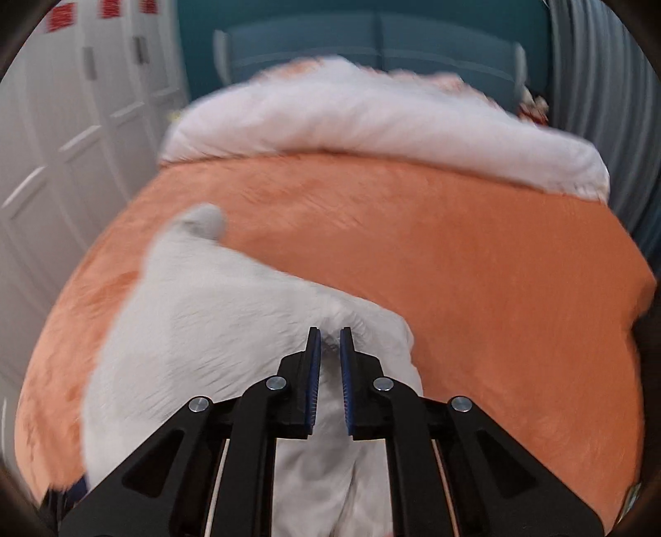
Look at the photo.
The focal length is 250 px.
So how far is the point at (377, 267) from the point at (355, 63), in m?

About 1.397 meters apart.

Let me know the depth of the point at (467, 440). In m, please.

I'd say 0.052 meters.

What's the distance from my viewpoint to the point at (441, 200), in m?

Looks like 0.469 meters.

Depth to the point at (377, 267), please. In m, please.

Looks like 0.351 meters.

distance from camera to the point at (256, 245), in m?

0.396 meters.

Does the point at (416, 319) lie farther from the camera than the point at (398, 396)? Write 1 for yes and 0 for no.

1

What's the range from the camera to the point at (355, 63), in m?

Somewhere near 1.086 meters.

